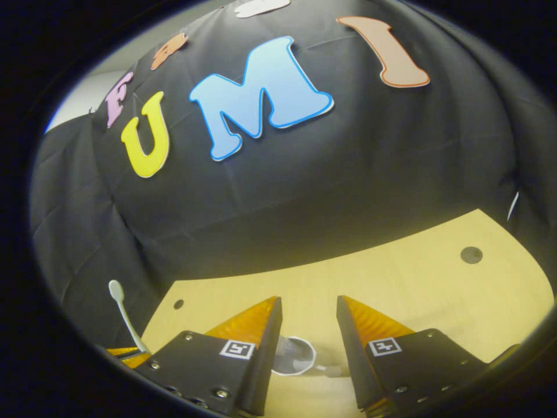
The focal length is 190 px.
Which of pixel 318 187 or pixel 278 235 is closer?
pixel 318 187

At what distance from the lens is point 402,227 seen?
0.393 m

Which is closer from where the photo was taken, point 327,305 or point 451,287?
point 451,287

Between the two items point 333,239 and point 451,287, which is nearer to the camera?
point 451,287

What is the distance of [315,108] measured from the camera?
1.123ft

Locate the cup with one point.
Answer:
(293, 355)

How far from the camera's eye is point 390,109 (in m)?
0.300

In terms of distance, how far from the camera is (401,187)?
14.30 inches

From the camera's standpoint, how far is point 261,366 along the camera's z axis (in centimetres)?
5.7

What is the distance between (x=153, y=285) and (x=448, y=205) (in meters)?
1.220

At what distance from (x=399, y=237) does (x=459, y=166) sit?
0.271 meters

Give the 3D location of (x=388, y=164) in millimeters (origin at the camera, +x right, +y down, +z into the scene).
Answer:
(231, -115, 353)

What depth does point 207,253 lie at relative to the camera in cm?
59.1

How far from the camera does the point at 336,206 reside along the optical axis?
41.8cm

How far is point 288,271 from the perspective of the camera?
1.521 feet

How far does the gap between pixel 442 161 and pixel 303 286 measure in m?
0.471

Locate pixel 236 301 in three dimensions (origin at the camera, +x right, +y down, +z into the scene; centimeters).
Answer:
(-11.3, 25.6, 42.1)

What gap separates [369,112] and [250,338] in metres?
0.434
